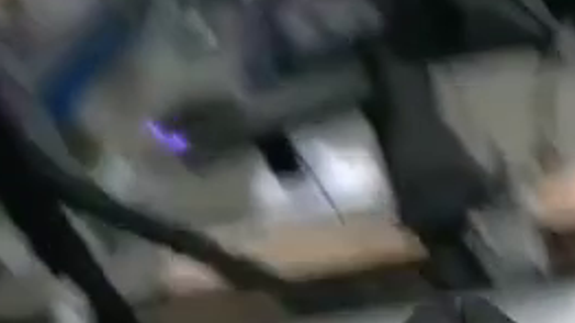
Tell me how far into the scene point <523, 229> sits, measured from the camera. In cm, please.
~67.7 cm.
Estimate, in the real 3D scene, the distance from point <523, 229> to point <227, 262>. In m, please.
~0.301 m.
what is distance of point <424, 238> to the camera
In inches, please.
~26.2 in.
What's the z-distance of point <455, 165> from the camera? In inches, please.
~24.2 in.
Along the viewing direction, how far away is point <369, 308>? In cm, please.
~73.7 cm.
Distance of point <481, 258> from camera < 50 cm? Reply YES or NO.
NO.
